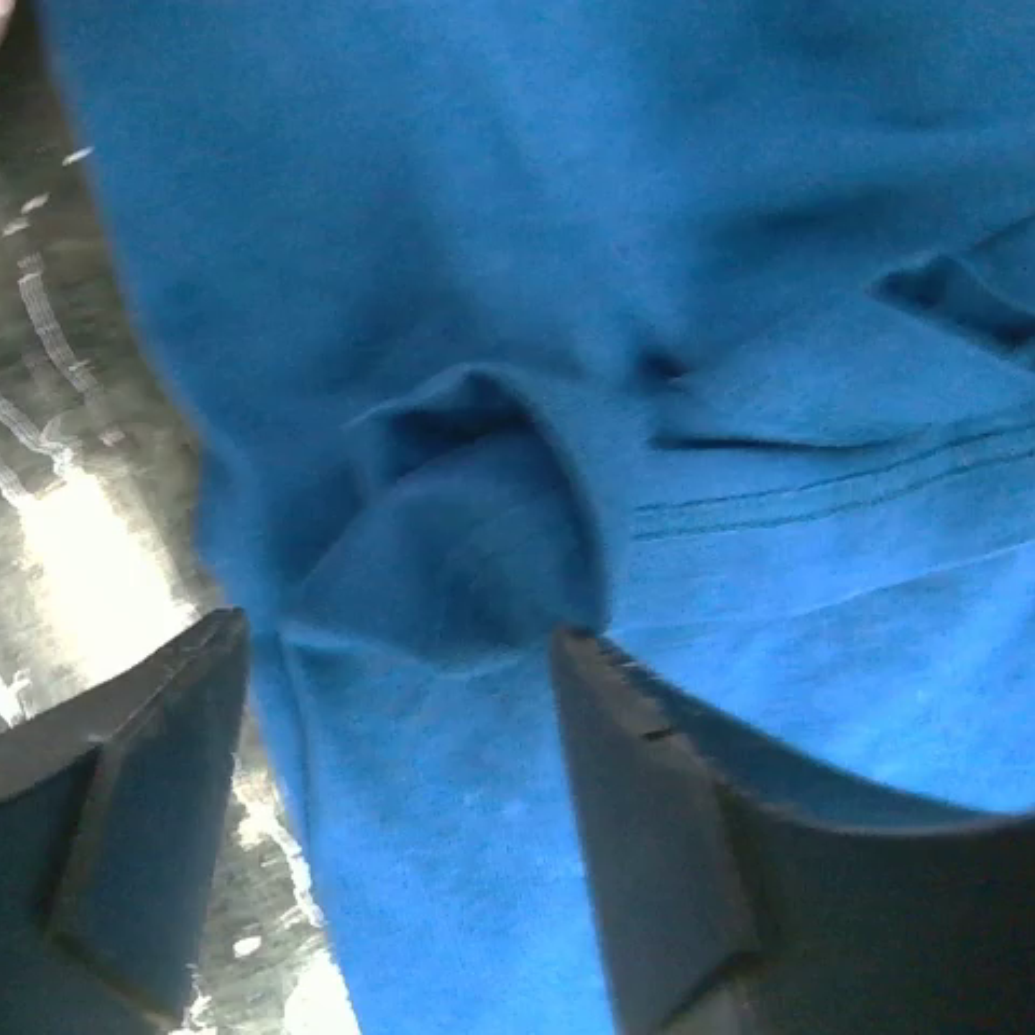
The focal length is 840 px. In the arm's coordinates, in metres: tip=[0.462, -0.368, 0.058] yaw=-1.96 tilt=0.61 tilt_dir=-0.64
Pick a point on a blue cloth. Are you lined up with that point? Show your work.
Blue cloth: at (656, 324)
Where the gripper would land if lowered straight down: (396, 630)
Gap right in the picture ~ 0.051 m
Gap up in the picture ~ 0.053 m
Picture right, in the arm's axes = (cos(yaw), sin(yaw)) = (cos(-1.96), sin(-1.96)) = (-0.379, -0.925)
Picture up, in the arm's axes = (-sin(yaw), cos(yaw)) = (0.925, -0.379)
Move = gap right * picture right + gap up * picture up = 0.051 * (-0.379, -0.925) + 0.053 * (0.925, -0.379) = (0.030, -0.067) m
Goal = tip + move = (0.462, -0.368) + (0.030, -0.067) = (0.492, -0.435) m
Length of the move = sqrt(0.030**2 + (-0.067)**2) = 0.073 m
Lined up (within 0.02 m)? 0.073 >= 0.02, so no
